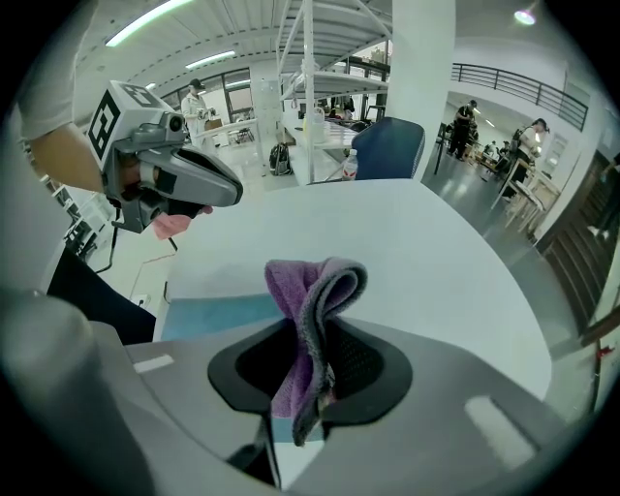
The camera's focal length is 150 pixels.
The depth of the cloth at (316,300) is 9.5 cm.
As the crow flies, point (425,278) to the notebook at (217,314) is 27.2 cm.
The notebook at (217,314) sits 14.4 cm from the camera.
Along the camera's viewing axis, point (425,278) is 17.1 cm out.
Straight-line distance, point (205,226) to the cloth at (316,300): 27.2 cm.
The segment joining point (319,301) and point (403,263) has a length of 15.7 cm.
Ranking point (209,310) and point (205,226) by depth, the farther comes out as point (205,226).
In the depth comparison of point (353,277) and point (403,263), the closer one is point (353,277).
